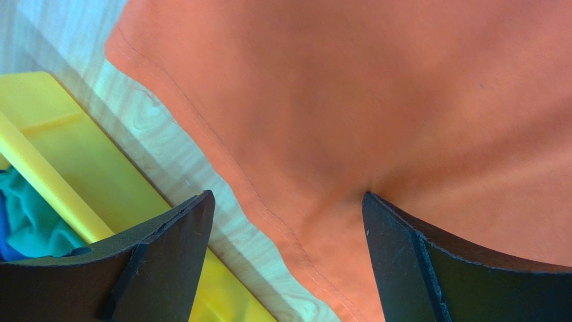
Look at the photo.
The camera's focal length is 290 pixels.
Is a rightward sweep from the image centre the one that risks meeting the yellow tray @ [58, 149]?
No.

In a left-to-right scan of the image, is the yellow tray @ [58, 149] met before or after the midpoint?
Before.

